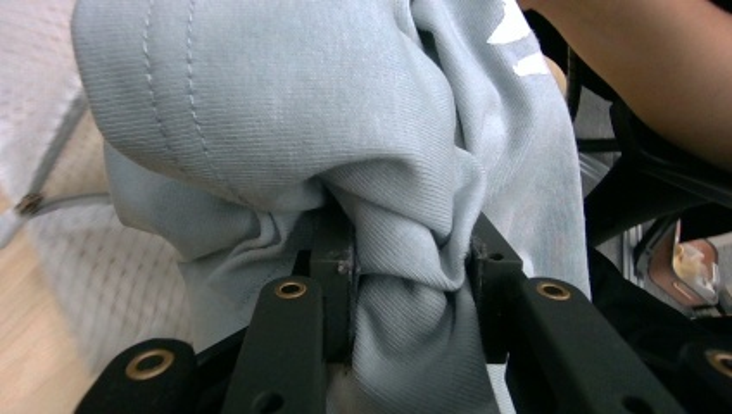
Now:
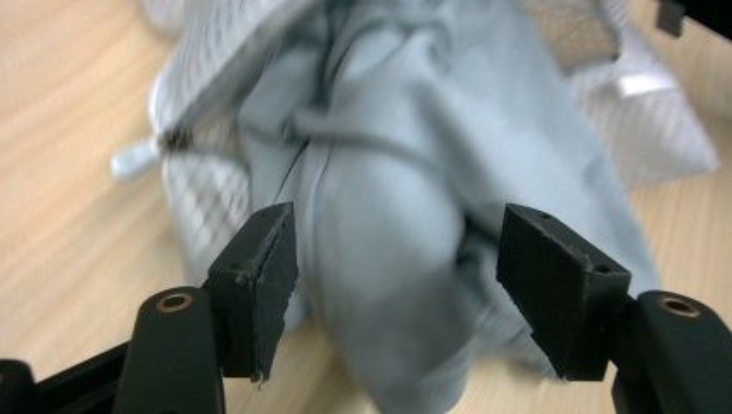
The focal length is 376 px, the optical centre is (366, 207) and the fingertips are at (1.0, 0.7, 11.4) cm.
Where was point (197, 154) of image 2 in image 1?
[51, 207]
